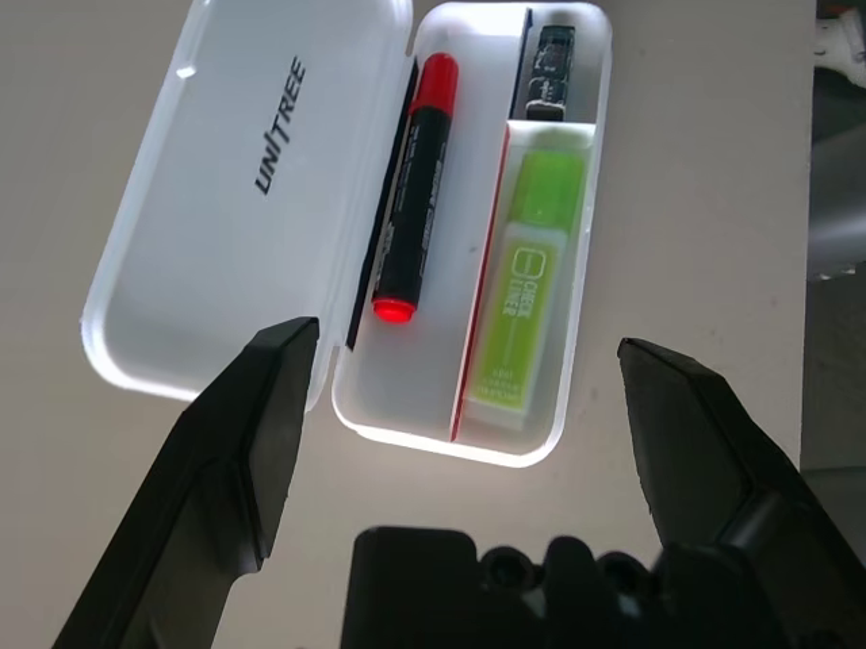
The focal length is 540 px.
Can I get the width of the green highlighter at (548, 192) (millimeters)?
23mm
